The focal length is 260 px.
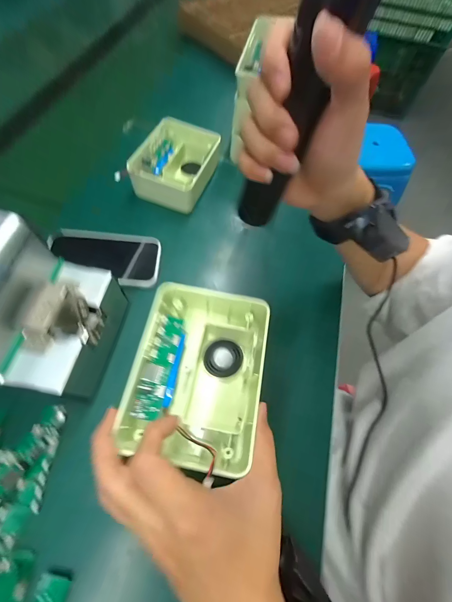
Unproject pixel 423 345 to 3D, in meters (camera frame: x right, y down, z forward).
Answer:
(0.193, 0.044, 0.256)

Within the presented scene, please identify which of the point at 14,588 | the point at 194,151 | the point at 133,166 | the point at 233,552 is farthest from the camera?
the point at 194,151

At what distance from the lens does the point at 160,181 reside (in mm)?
384

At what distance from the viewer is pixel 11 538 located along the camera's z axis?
23.3cm

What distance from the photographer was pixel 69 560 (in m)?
0.237

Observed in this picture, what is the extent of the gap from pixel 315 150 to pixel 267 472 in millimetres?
233

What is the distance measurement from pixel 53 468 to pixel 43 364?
0.121 metres

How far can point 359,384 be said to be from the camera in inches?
14.09

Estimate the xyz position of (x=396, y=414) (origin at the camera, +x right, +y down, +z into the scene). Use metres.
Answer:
(0.177, 0.118, 0.271)

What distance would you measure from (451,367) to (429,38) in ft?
7.416

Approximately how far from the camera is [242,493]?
17.4cm

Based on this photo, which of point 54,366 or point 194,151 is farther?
point 194,151

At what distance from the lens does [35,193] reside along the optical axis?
0.426 metres

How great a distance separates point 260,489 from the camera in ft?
0.600

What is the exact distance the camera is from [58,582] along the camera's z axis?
227 millimetres

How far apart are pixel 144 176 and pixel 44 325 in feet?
0.865

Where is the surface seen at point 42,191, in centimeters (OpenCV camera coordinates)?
(-30.1, -18.0, 42.8)

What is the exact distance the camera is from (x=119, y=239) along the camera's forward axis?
1.235 ft

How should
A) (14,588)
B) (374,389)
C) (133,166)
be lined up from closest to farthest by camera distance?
(14,588) < (374,389) < (133,166)

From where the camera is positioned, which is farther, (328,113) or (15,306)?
(15,306)

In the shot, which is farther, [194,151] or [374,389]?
[194,151]

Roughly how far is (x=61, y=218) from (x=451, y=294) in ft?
1.806

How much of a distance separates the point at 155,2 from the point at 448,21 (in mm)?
1749
